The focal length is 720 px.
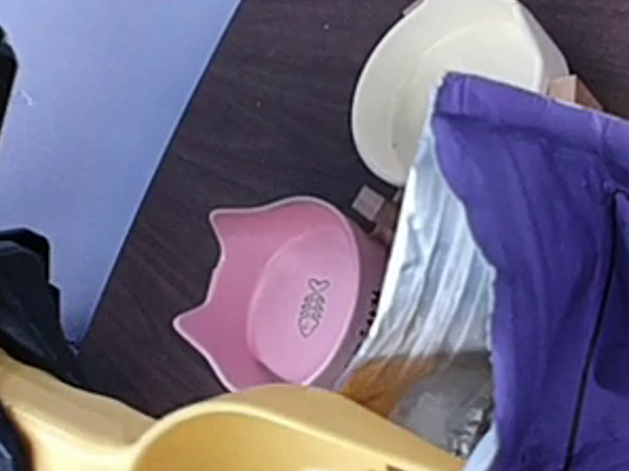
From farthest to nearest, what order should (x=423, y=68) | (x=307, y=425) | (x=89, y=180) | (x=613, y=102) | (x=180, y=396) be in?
(x=89, y=180) > (x=180, y=396) > (x=423, y=68) > (x=613, y=102) > (x=307, y=425)

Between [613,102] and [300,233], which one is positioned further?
[300,233]

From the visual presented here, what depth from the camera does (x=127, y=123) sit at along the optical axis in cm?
70.4

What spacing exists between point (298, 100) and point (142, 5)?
0.768 ft

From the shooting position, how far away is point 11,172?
64.5 cm

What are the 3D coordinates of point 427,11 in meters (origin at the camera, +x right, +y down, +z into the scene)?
(0.067, -0.136, 0.416)

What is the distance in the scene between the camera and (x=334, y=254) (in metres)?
0.434

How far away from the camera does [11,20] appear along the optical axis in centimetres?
60.2

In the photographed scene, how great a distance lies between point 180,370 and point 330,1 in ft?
1.063

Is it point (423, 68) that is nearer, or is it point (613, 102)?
point (613, 102)

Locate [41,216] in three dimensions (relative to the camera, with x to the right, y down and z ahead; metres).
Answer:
(-0.270, -0.019, 0.675)

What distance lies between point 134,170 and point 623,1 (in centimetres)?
50.5

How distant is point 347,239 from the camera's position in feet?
1.388

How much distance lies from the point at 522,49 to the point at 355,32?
0.182 m

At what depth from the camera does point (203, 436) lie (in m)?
0.148

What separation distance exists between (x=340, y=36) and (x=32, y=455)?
444mm

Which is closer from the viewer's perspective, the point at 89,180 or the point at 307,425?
the point at 307,425

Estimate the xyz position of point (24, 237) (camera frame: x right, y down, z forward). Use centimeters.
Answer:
(-10.9, 0.0, 25.5)

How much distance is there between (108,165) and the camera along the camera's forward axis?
70.5 cm

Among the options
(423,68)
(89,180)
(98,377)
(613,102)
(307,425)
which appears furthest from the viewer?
(89,180)

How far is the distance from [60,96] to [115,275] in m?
0.180

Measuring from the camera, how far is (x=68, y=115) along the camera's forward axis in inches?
26.18

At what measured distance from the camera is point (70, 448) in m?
0.163
